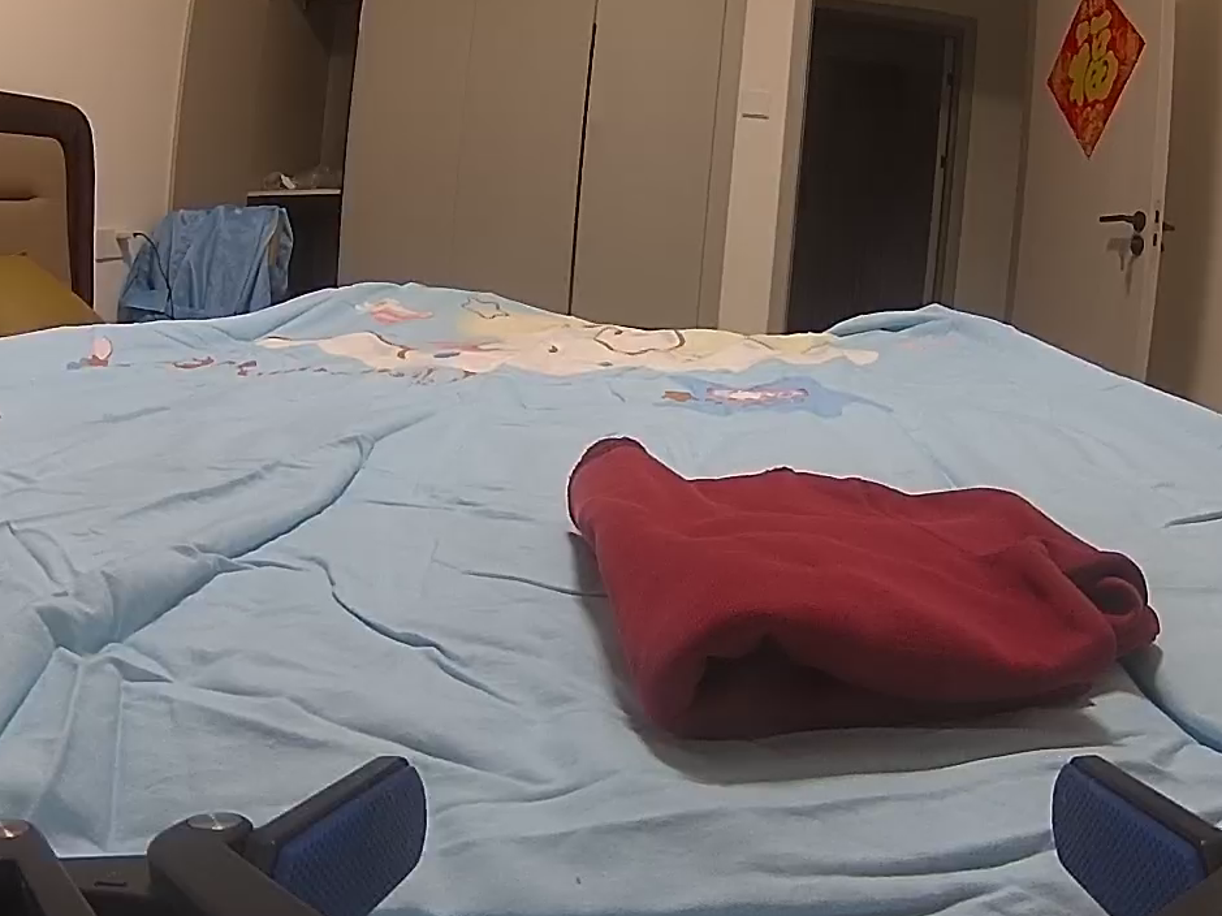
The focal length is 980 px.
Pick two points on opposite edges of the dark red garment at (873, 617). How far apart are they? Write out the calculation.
True size: about 21.5 cm
Edge pixels: (603, 580), (1126, 652)
Size in pixels = sqrt((1126 - 603)^2 + (652 - 580)^2) = 528 px
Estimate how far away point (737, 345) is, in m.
1.652
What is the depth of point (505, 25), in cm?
293.6
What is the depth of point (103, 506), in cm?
47.5
